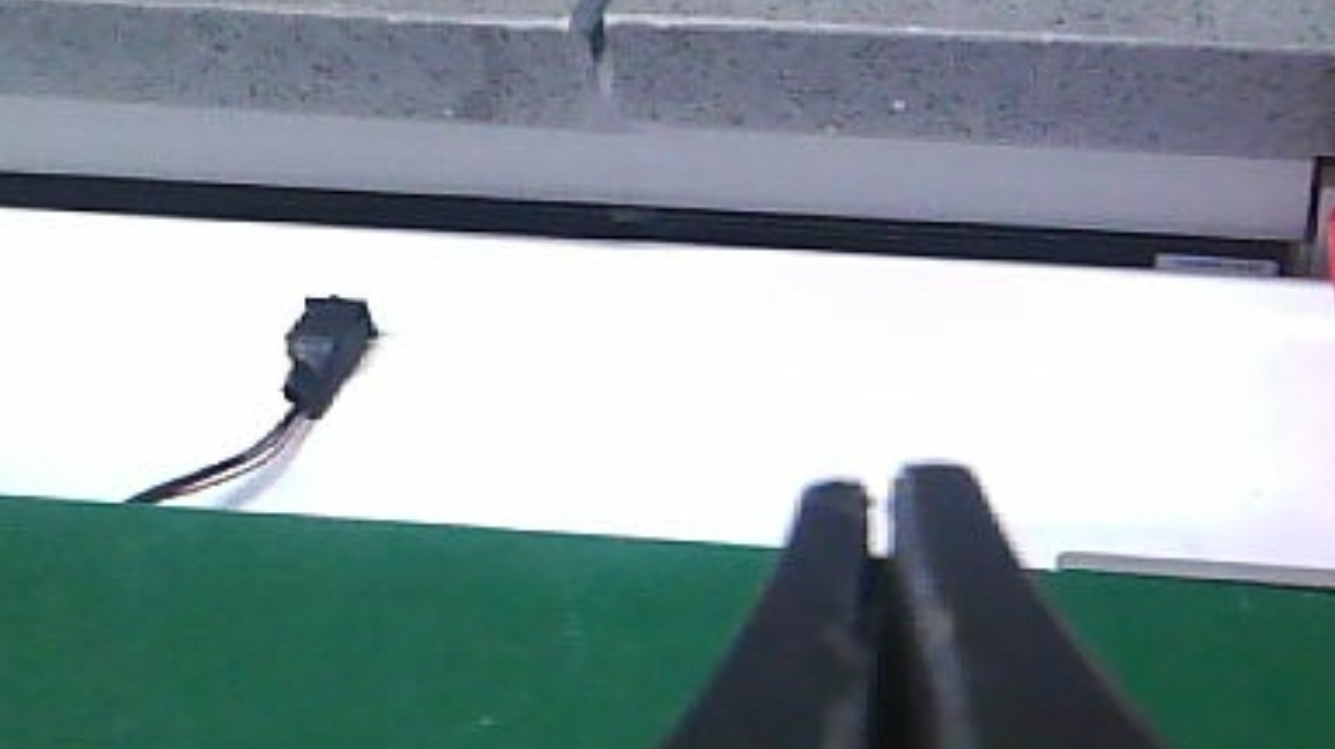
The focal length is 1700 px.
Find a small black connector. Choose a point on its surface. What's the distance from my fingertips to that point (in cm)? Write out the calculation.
Where the fingertips would meet: at (919, 609), depth ~ 11.7 cm
Small black connector: at (327, 338), depth ~ 53.3 cm
Forward = object depth - fingertip depth = 53.3 - 11.7 = 41.6 cm
Right of the fingertips ~ -17.4 cm
Down from the fingertips ~ 3.0 cm
Straight-line distance = sqrt(forward**2 + right**2 + down**2) = sqrt(41.6**2 + (-17.4)**2 + 3.0**2) = 45.2 cm
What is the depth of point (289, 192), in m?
0.601
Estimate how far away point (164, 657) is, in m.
0.372
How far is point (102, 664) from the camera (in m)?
0.371
